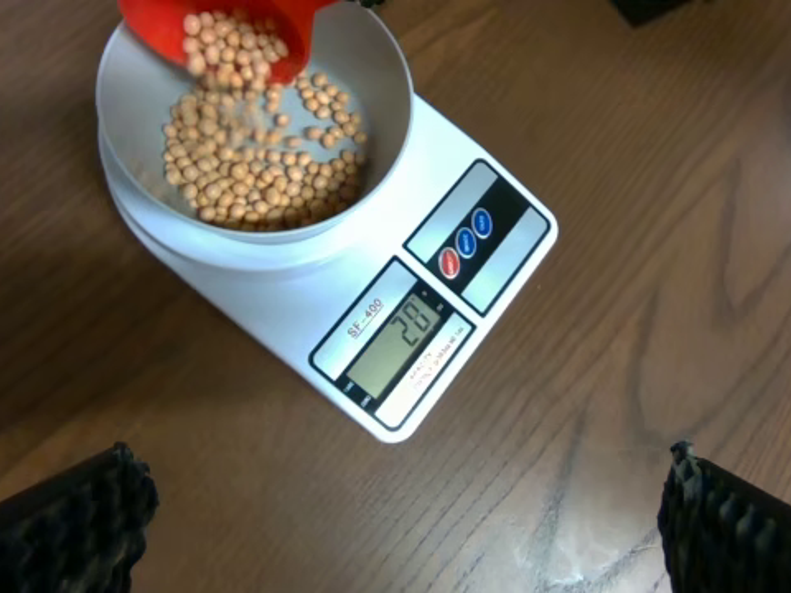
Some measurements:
(1) Which side of the fingers is the scoop at (155, 38) on, and how far over, in inches? A rough figure will do. Write numbers in words.
Solution: four inches to the left
(2) Up or down relative to the camera picture to get the arm pointing at the scoop at (155, 38)?
Solution: up
(3) Left or right: which way must the jaws travel to line up with the white rectangular scale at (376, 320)?
Solution: left
(4) How far must the end effector move forward until its tips are level with the display, in inches? A rough figure will do. Write numbers in words.
Solution: six inches
(5) How far past the fingertips, in the pointing direction, is the scoop at (155, 38), in inches? A rough figure will do. Write numbers in words.
Solution: six inches
(6) How much further along its pointing direction must the tool tip go to reach the level of the white rectangular scale, in inches? A rough figure will do. Write numbers in words.
Solution: six inches
